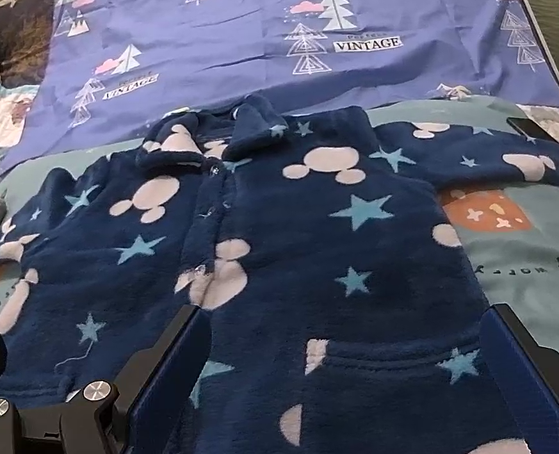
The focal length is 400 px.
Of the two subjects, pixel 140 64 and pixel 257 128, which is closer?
pixel 257 128

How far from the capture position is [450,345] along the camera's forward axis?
22.0 cm

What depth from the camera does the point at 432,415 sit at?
0.619 feet

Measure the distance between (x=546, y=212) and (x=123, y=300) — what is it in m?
0.417

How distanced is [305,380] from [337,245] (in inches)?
4.99

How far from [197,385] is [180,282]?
0.305 ft

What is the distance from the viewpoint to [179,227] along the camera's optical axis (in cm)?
36.4

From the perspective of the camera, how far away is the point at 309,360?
0.230 meters

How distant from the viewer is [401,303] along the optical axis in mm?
255

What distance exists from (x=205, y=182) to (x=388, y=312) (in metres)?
0.250

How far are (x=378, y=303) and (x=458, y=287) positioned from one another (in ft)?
0.195

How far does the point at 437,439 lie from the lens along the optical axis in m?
0.177

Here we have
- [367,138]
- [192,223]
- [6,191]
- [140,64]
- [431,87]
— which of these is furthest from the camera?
[140,64]

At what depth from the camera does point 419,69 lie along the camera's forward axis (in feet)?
2.655

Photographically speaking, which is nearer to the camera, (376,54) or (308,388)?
(308,388)

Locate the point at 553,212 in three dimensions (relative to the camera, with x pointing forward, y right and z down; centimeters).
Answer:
(35.3, 29.5, -1.2)

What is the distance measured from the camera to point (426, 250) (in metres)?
0.289

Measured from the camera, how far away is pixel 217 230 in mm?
348

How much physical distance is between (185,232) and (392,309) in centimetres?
19.7

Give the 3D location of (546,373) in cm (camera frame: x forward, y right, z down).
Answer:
(6.9, 5.8, 3.4)

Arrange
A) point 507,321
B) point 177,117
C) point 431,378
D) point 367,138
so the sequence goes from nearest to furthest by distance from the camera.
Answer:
point 507,321 < point 431,378 < point 367,138 < point 177,117

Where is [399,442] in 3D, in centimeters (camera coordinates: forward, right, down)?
(18.2, 5.9, 11.6)

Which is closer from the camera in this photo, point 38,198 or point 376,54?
point 38,198
